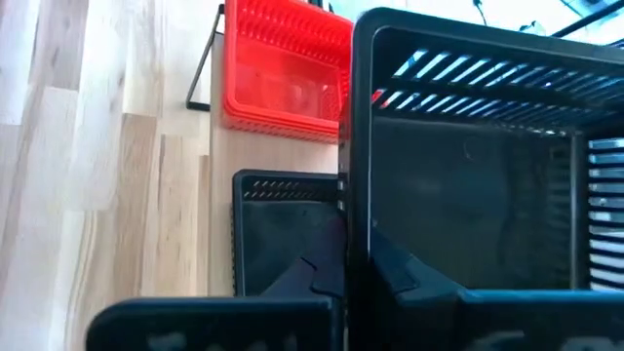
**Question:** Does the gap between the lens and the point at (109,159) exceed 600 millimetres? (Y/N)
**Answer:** N.

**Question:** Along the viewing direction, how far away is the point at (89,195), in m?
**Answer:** 0.347 metres.

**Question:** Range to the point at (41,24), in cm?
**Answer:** 35.5 centimetres.

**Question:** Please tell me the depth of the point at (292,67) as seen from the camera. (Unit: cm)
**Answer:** 34.0 centimetres.

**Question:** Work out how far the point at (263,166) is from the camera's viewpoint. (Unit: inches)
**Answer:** 11.9 inches.

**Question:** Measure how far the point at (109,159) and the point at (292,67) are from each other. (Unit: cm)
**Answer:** 23.6 centimetres.

